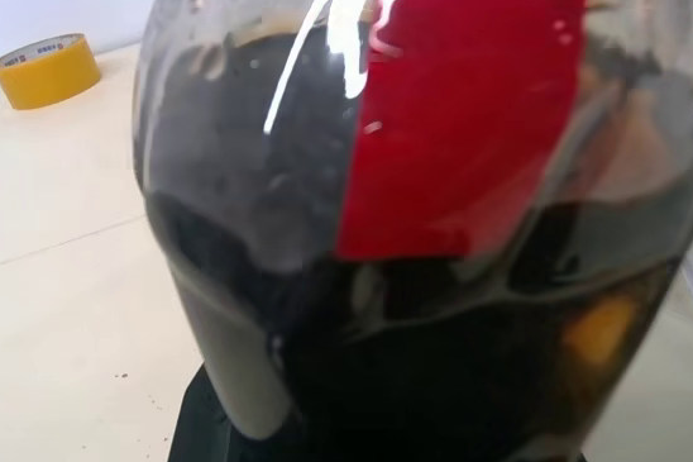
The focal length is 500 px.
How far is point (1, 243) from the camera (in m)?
0.253
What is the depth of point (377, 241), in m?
0.094
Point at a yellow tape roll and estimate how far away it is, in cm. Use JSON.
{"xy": [56, 68], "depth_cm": 42.1}
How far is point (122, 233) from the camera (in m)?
0.239
